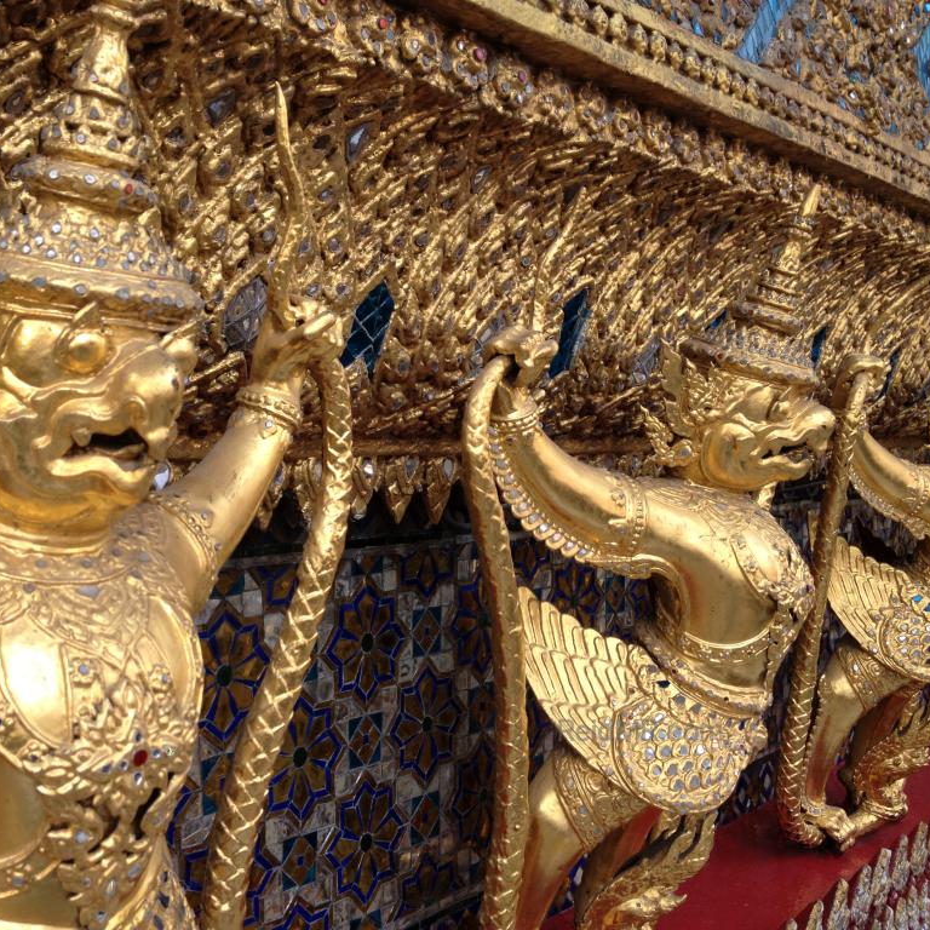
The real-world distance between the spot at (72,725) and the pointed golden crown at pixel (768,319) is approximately 102 centimetres.
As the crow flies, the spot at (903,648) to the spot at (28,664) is 158 centimetres.
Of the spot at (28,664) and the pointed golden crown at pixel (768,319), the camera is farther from the pointed golden crown at pixel (768,319).
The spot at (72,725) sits 145 centimetres from the camera.
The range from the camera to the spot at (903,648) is 260 centimetres.
